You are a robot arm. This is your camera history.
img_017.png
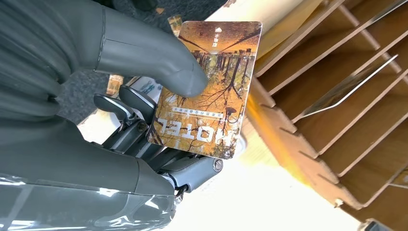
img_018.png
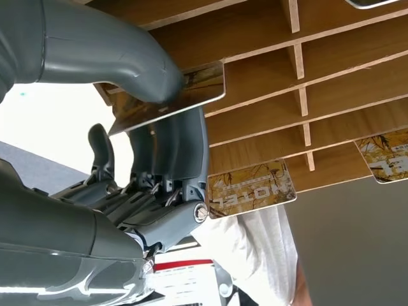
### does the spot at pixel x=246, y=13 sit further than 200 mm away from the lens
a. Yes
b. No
b

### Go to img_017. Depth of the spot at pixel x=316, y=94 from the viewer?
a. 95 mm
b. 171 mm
b

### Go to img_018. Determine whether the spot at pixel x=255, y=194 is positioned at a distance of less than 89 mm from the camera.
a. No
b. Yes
a

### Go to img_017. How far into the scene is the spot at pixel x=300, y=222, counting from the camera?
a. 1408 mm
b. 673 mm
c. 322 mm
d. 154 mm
c

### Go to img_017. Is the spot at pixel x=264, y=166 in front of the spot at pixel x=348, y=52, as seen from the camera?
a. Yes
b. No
b

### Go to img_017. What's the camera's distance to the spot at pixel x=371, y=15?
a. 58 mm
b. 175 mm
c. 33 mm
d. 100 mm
b

